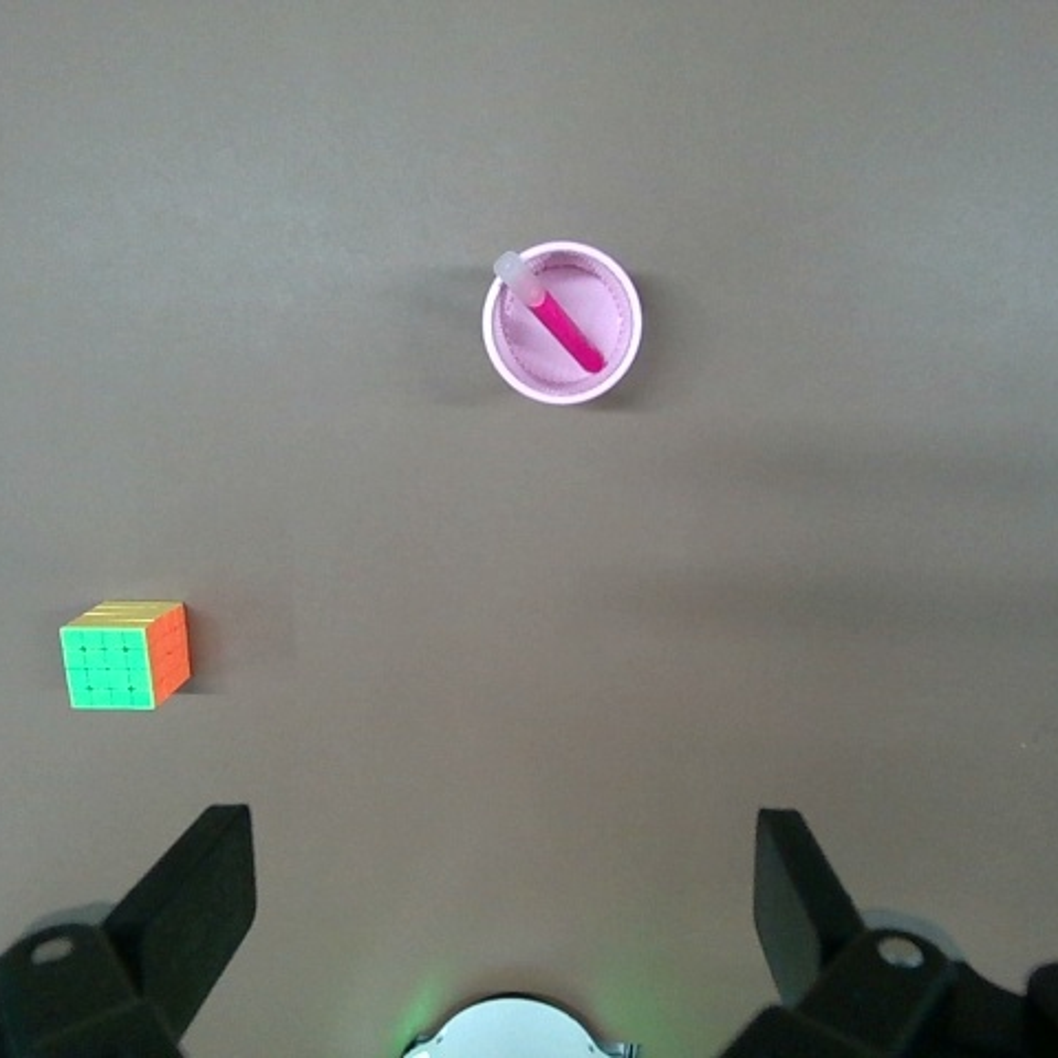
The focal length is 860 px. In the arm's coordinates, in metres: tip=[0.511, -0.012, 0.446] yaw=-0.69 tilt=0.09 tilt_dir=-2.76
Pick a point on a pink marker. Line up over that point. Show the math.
Pink marker: pixel (514, 274)
Spot straight below the gripper: (569, 522)
Gap right in the image ~ -0.024 m
Gap up in the image ~ 0.154 m
Image right, in the arm's axes = (cos(yaw), sin(yaw)) = (cos(-0.69), sin(-0.69)) = (0.771, -0.637)
Image up, in the arm's axes = (-sin(yaw), cos(yaw)) = (0.637, 0.771)
Move = gap right * image right + gap up * image up = -0.024 * (0.771, -0.637) + 0.154 * (0.637, 0.771) = (0.080, 0.134) m
Target = tip + move = (0.511, -0.012) + (0.080, 0.134) = (0.591, 0.122) m
Distance to move = sqrt(0.080**2 + 0.134**2) = 0.156 m
Lined up to begin with (within 0.02 m)? 0.156 >= 0.02, so no
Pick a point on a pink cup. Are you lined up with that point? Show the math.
Pink cup: pixel (591, 287)
Spot straight below the gripper: (569, 522)
Gap right in the image ~ 0.018 m
Gap up in the image ~ 0.157 m
Image right, in the arm's axes = (cos(yaw), sin(yaw)) = (cos(-0.69), sin(-0.69)) = (0.771, -0.637)
Image up, in the arm's axes = (-sin(yaw), cos(yaw)) = (0.637, 0.771)
Move = gap right * image right + gap up * image up = 0.018 * (0.771, -0.637) + 0.157 * (0.637, 0.771) = (0.114, 0.110) m
Target = tip + move = (0.511, -0.012) + (0.114, 0.110) = (0.625, 0.098) m
Distance to move = sqrt(0.114**2 + 0.110**2) = 0.158 m
Lined up (within 0.02 m)? 0.158 >= 0.02, so no
